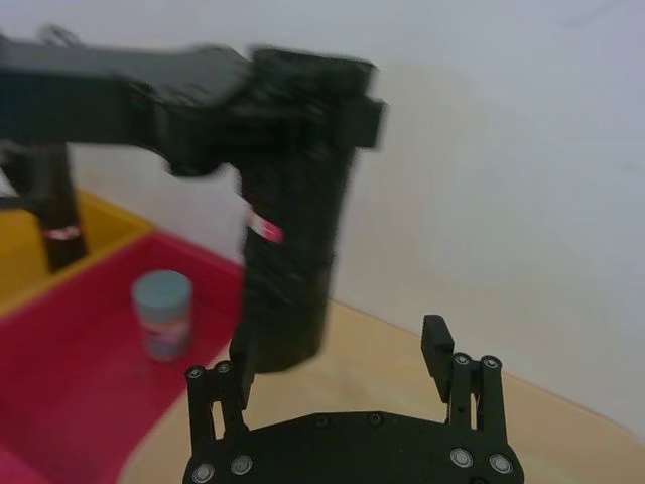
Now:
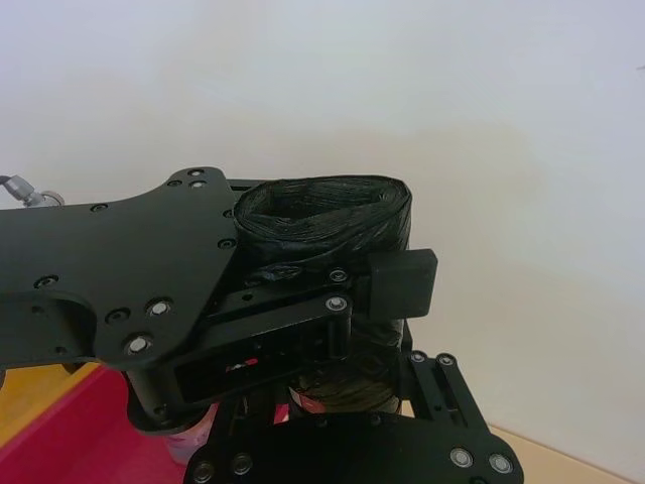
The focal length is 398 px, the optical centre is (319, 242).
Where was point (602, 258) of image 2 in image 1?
[529, 189]
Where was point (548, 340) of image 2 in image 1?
[483, 262]
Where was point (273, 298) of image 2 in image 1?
[277, 102]
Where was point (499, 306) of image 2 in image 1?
[446, 230]
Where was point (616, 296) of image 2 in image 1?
[537, 223]
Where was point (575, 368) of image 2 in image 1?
[503, 288]
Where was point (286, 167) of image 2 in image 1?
hidden
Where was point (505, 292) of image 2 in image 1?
[452, 218]
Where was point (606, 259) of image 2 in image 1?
[532, 190]
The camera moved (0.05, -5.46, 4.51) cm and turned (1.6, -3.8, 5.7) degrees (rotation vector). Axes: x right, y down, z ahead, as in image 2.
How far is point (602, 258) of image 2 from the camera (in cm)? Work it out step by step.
In image 1: (529, 189)
Lens distortion: small
Without the rotation = (529, 189) rotated by (-1.6, 3.8, -5.7) degrees = (557, 176)
Parallax in y = 176 − 258 = -82 px
Pixels from centre = 176 − 242 = -66 px
Depth = (focal length × move down − pixels from centre × move ahead) ÷ parallax = (398 × (-5.46) − (-66) × 4.51) ÷ (-82) = (-2173.08 − (-297.66)) ÷ (-82) = -1875.42 ÷ (-82) = 22.9 cm
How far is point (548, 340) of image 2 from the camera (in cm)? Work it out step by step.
In image 1: (483, 262)
Lens distortion: small
Without the rotation = (483, 262) rotated by (-1.6, 3.8, -5.7) degrees = (517, 256)
Parallax in y = 256 − 340 = -84 px
Pixels from centre = 256 − 242 = 14 px
Depth = (focal length × move down − pixels from centre × move ahead) ÷ parallax = (398 × (-5.46) − 14 × 4.51) ÷ (-84) = (-2173.08 − 63.14) ÷ (-84) = -2236.22 ÷ (-84) = 26.6 cm
